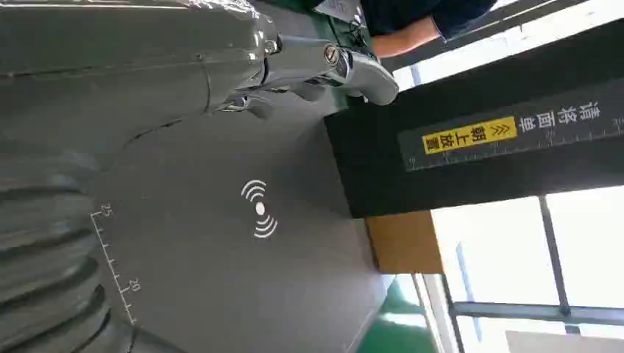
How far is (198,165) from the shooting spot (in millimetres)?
276

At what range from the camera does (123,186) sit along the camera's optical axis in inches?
8.79

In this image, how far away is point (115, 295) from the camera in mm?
207

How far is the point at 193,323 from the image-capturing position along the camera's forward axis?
0.246 m

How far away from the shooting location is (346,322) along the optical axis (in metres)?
0.418

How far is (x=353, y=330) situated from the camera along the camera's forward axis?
42.8 centimetres

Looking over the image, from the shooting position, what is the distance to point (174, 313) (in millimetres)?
235

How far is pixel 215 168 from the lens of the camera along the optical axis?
29.1 centimetres

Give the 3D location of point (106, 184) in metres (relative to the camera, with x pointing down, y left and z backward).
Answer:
(0.004, 0.138, -0.214)

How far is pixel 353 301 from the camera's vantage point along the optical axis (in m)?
0.441

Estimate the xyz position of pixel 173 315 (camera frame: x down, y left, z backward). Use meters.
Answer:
(0.101, 0.102, -0.234)

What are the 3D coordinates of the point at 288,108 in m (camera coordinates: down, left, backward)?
(-0.088, 0.029, -0.402)

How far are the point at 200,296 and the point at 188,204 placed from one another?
0.245ft
